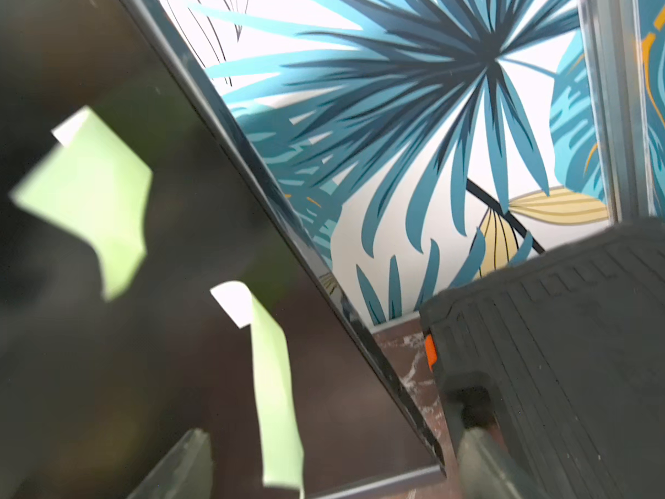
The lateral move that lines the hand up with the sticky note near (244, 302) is 3.3 centimeters left.
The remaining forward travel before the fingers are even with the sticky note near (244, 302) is 4.7 centimeters.
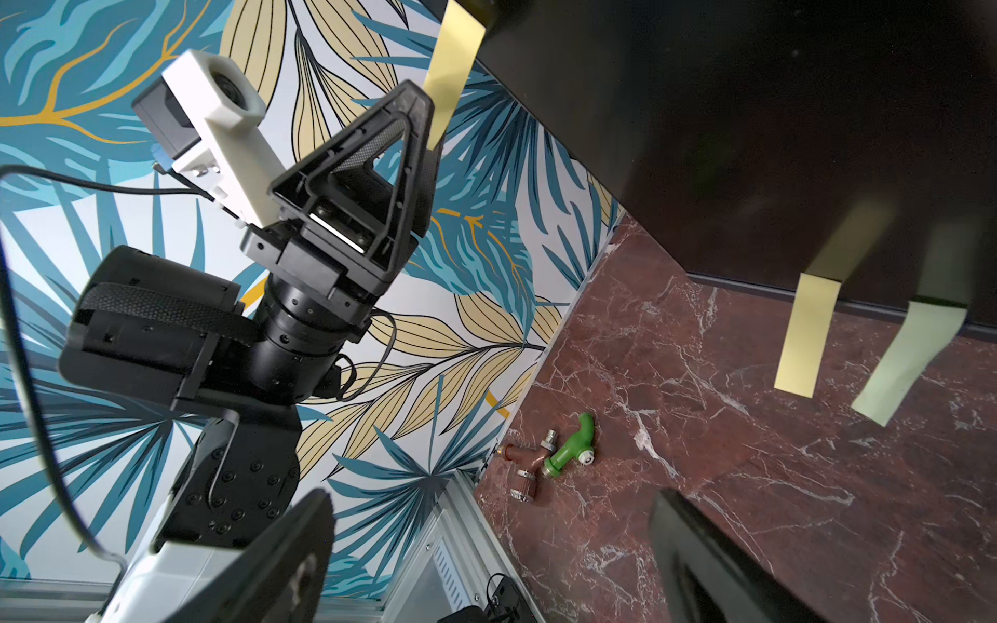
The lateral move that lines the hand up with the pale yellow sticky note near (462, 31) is 1.4 centimeters left.
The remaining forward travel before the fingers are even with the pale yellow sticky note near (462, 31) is 13.4 centimeters.
